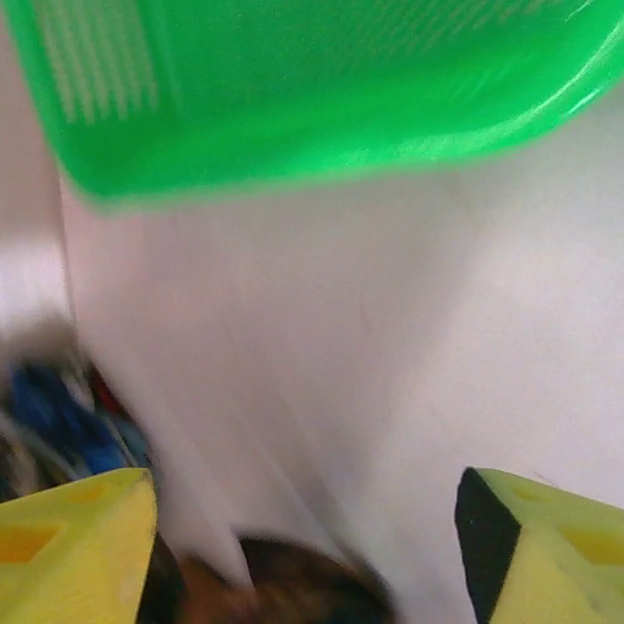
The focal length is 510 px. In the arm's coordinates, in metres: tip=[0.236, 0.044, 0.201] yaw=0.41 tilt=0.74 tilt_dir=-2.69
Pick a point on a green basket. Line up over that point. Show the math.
Green basket: pixel (317, 117)
Where the gripper would land: (612, 236)
Error right in the image: about -0.166 m
Error up in the image: about 0.033 m
Image right, in the arm's axes = (cos(yaw), sin(yaw)) = (cos(0.41), sin(0.41)) = (0.917, 0.399)
Image up, in the arm's axes = (-sin(yaw), cos(yaw)) = (-0.399, 0.917)
Move = error right * image right + error up * image up = -0.166 * (0.917, 0.399) + 0.033 * (-0.399, 0.917) = (-0.165, -0.036) m
Goal = tip + move = (0.236, 0.044) + (-0.165, -0.036) = (0.071, 0.008) m
Distance to move = sqrt((-0.165)^2 + (-0.036)^2) = 0.169 m
Already lined up (within 0.02 m)? 0.169 >= 0.02, so no
